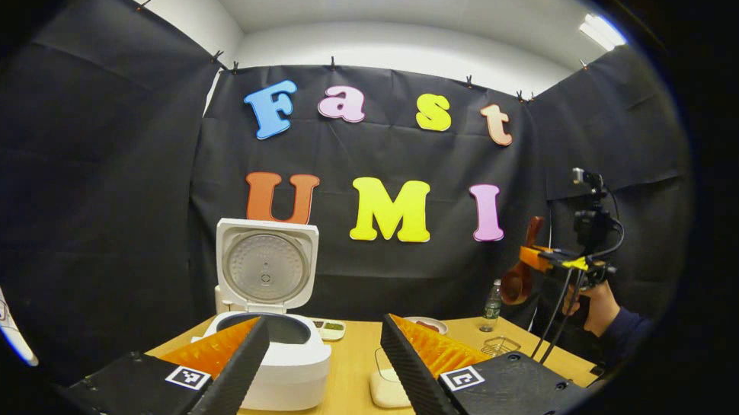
Question: distance camera the white rice cooker near [279, 373]
A rough figure will do. Tell me briefly.
Answer: The white rice cooker near [279, 373] sits about 10in away.

Question: Is the plastic bottle near [493, 301] more than 16in from where the picture was taken?
Answer: Yes.

Question: Camera distance of the small divided dish near [330, 328]? A rough figure will do. Tell me briefly.
Answer: The small divided dish near [330, 328] sits about 29in away.

Question: What's the distance to the brown wooden spoon near [519, 279] from the camera position? A rough figure will do. Tell me briefly.
Answer: I'd estimate 16in.

Question: Which object lies further away from the lens, the spot at pixel [205, 218] or the spot at pixel [517, 158]? Tell me briefly.
Answer: The spot at pixel [517, 158] is further away.

